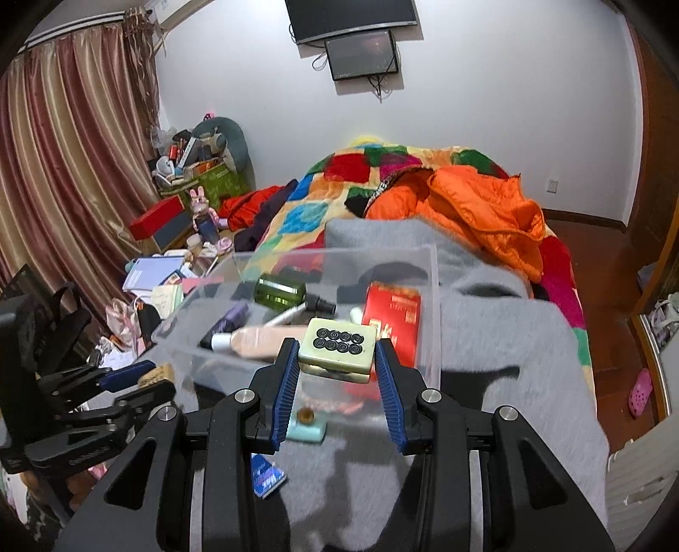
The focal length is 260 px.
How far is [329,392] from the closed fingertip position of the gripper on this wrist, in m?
0.047

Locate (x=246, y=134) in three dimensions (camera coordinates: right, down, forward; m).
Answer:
(-0.644, -1.088, 1.638)

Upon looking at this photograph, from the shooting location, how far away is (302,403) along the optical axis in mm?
184

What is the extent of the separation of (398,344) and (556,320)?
20.9cm

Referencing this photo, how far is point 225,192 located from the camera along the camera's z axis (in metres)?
1.650

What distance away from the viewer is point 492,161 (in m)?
0.685

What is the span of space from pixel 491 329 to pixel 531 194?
1811 millimetres

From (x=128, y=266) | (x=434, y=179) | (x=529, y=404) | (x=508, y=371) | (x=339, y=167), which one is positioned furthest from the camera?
(x=128, y=266)

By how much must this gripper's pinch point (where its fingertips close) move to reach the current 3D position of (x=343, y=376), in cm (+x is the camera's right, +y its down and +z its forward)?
(0.3, 0.7, -1.4)

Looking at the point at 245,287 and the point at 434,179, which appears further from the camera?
the point at 434,179

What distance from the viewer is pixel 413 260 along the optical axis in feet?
0.843

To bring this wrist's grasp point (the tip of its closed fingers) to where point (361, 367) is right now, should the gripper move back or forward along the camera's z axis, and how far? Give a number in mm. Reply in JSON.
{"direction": "back", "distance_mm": 20}

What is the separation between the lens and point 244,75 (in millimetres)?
1322

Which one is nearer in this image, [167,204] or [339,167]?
[339,167]

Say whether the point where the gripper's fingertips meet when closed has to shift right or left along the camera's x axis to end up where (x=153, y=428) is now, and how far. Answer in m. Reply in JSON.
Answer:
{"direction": "left", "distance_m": 0.054}

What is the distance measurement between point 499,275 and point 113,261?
208.1 centimetres

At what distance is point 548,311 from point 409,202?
0.341m

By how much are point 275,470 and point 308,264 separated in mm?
214

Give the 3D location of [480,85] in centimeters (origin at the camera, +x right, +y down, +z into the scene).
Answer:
(86.6, -116.1, 104.3)

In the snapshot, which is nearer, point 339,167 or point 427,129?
point 339,167

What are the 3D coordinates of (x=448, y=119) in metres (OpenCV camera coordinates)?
(0.701, -0.997, 1.273)

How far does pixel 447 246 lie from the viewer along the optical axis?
415 millimetres

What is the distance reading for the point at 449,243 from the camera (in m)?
0.414

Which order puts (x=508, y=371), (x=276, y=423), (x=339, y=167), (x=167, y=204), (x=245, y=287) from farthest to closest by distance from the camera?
(x=167, y=204)
(x=339, y=167)
(x=245, y=287)
(x=508, y=371)
(x=276, y=423)

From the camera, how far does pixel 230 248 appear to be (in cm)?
105.4

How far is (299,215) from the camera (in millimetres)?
728

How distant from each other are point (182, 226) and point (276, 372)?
1.350 m
